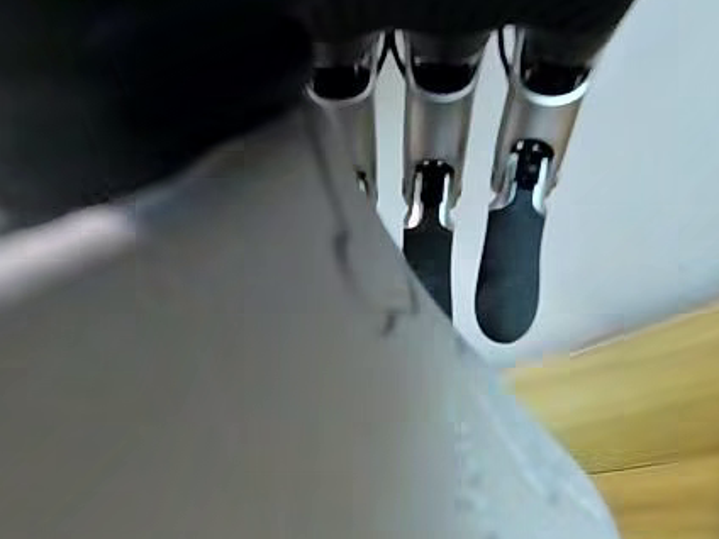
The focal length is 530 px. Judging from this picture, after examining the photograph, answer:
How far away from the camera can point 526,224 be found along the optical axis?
0.479 feet

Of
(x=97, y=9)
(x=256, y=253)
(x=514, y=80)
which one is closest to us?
(x=97, y=9)

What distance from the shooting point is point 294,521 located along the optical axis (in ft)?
0.218

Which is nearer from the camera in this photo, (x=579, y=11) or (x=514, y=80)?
(x=579, y=11)

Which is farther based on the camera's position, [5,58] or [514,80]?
[514,80]

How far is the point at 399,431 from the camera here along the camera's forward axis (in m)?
0.081

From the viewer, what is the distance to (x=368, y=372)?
0.081 metres

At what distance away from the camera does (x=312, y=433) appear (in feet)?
0.238

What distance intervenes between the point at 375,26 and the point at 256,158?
0.097ft

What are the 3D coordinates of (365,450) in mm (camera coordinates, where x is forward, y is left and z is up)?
(77, -1, -27)

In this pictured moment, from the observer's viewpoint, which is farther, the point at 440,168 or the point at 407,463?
the point at 440,168

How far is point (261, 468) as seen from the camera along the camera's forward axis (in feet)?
0.218

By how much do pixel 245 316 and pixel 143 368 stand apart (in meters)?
0.015

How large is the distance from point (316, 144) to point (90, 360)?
3.7 centimetres

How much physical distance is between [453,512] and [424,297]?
0.115 feet

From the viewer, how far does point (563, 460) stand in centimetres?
8.7

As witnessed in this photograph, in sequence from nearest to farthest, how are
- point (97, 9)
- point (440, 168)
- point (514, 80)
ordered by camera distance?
1. point (97, 9)
2. point (514, 80)
3. point (440, 168)

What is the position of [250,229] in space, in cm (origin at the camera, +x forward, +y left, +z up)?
(6.4, 1.3, 0.5)

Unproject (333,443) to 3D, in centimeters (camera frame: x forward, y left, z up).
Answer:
(7.4, 0.4, -2.5)

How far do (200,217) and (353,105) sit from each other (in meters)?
0.075

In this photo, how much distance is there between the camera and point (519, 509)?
6.9 cm

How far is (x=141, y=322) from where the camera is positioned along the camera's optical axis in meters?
0.053
